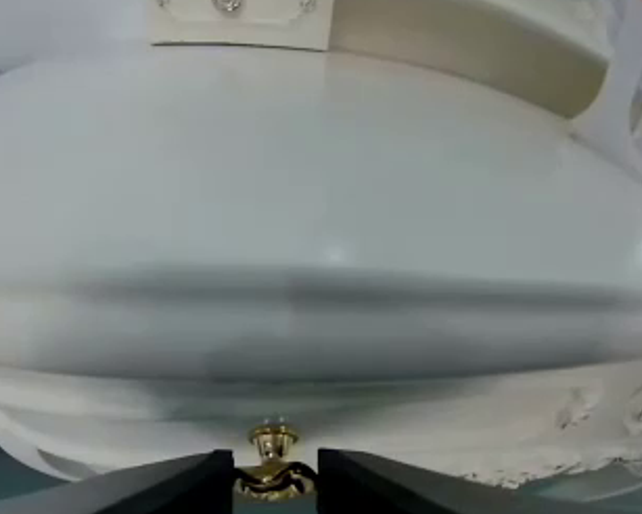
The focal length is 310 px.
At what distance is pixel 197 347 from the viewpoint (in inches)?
3.44

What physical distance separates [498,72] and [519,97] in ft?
0.130

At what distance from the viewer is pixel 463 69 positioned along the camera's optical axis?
12.99 inches

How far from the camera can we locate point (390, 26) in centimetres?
30.2

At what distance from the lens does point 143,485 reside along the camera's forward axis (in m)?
0.056

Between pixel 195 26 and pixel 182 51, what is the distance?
0.100ft

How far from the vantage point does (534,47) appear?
1.009 ft

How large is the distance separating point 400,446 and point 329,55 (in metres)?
0.304

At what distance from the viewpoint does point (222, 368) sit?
0.088 meters

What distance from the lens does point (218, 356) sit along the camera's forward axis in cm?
8.8

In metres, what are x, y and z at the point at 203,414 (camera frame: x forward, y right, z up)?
(0.093, -0.039, -0.053)

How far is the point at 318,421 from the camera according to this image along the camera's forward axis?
10.3 cm

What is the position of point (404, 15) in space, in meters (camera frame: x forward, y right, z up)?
(0.292, 0.090, 0.251)

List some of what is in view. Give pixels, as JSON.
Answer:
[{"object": "gold knob", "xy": [272, 469]}]

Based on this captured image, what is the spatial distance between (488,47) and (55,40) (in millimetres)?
538
